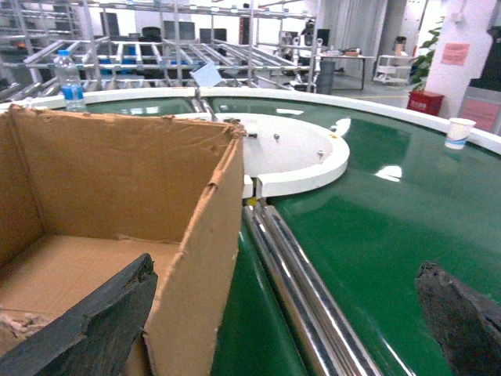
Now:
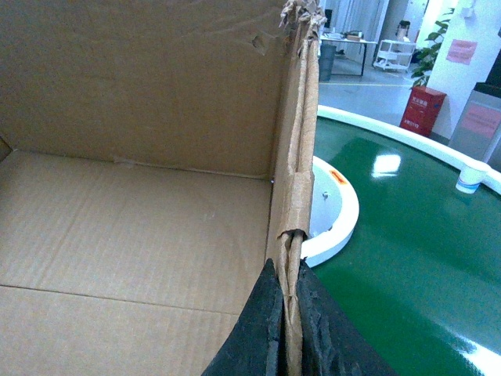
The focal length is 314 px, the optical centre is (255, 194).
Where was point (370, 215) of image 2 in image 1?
[361, 163]
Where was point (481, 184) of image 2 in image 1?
[468, 142]
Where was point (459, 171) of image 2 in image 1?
[446, 133]
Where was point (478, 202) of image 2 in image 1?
[465, 155]
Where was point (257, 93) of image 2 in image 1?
out of view
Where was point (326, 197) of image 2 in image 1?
[321, 155]
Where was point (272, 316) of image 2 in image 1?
on the gripper
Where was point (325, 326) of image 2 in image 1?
on the gripper
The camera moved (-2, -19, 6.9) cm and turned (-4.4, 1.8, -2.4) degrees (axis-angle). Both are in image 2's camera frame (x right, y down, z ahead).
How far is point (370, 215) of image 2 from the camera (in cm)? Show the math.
In image 1: (361, 163)
Lens distortion: small
Corrected for the turn = (361, 163) rotated by (4.4, -1.8, 2.4) degrees = (353, 143)
Shift in y = 143 − 215 = -72 px
Pixels from centre = 143 − 194 = -51 px
Depth = (focal length × move down − pixels from centre × move ahead) ÷ shift = (314 × (-19) − (-51) × 6.9) ÷ (-72) = (-5966 − (-351.9)) ÷ (-72) = -5614.1 ÷ (-72) = 78.0 cm
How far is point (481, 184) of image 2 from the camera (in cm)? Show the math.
In image 1: (468, 142)
Lens distortion: small
Corrected for the turn = (468, 142) rotated by (4.4, -1.8, 2.4) degrees = (459, 127)
Shift in y = 127 − 184 = -57 px
Pixels from centre = 127 − 194 = -67 px
Depth = (focal length × move down − pixels from centre × move ahead) ÷ shift = (314 × (-19) − (-67) × 6.9) ÷ (-57) = (-5966 − (-462.3)) ÷ (-57) = -5503.7 ÷ (-57) = 96.6 cm
